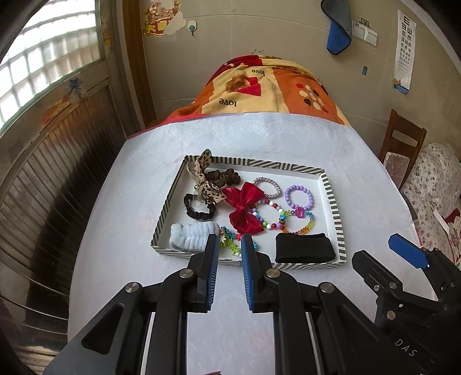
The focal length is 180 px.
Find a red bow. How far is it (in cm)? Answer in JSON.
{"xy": [244, 221], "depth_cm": 31.7}
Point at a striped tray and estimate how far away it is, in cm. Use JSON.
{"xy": [285, 173], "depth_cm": 40.4}
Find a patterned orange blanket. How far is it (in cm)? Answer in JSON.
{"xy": [252, 82], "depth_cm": 54.9}
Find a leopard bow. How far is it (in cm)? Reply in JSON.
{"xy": [209, 193], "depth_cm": 33.8}
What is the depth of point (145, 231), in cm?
31.1
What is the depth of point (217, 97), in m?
0.495
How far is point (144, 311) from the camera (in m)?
0.061
